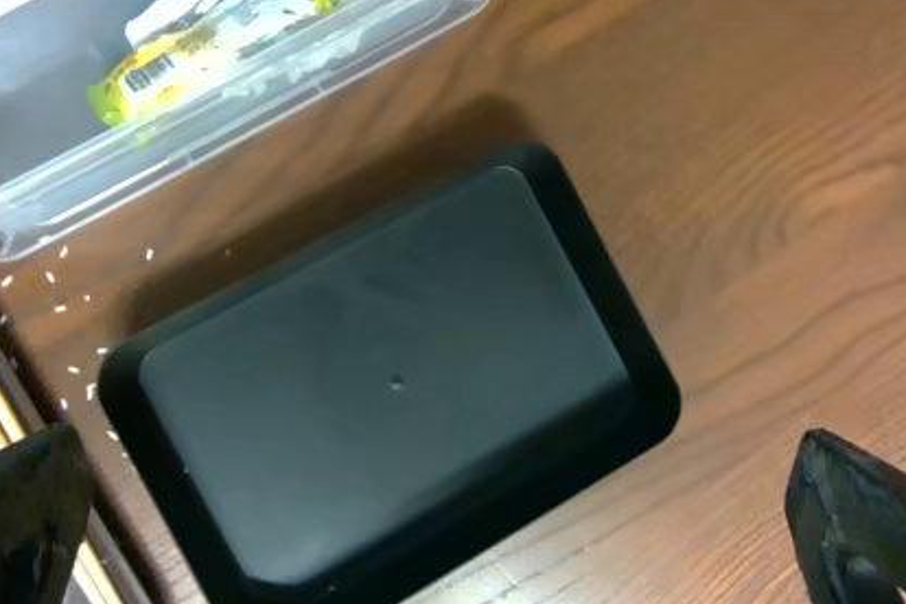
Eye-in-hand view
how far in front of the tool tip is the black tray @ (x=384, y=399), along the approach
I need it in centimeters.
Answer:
25.7 cm or so.
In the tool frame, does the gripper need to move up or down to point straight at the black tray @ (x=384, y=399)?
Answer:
The gripper should go down.
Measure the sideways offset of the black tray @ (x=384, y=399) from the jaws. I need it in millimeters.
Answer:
27 mm to the left or so.
